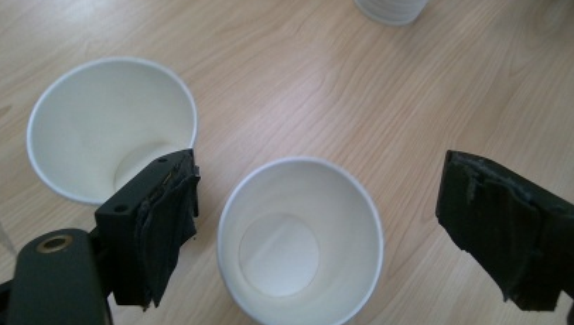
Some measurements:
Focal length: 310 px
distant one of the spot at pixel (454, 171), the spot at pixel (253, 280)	The spot at pixel (253, 280)
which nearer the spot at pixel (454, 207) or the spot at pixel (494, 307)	The spot at pixel (454, 207)
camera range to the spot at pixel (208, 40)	10 inches
